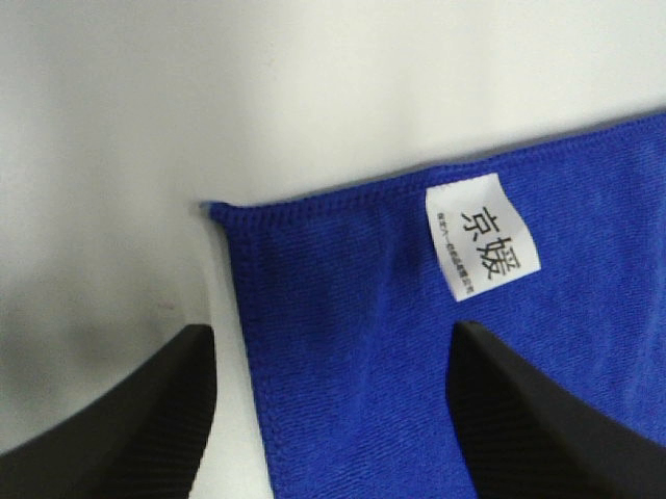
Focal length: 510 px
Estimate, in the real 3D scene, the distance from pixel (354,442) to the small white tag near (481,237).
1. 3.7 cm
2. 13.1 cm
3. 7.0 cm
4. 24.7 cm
3
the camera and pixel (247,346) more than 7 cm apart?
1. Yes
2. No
1
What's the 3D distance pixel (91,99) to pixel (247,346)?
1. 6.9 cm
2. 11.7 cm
1
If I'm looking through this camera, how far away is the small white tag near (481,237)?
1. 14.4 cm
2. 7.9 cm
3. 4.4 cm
1
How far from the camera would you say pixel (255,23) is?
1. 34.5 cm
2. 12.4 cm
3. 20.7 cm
2
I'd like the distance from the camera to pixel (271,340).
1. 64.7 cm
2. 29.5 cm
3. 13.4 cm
3
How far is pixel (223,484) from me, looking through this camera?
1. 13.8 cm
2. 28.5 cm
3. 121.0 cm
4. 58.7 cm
1
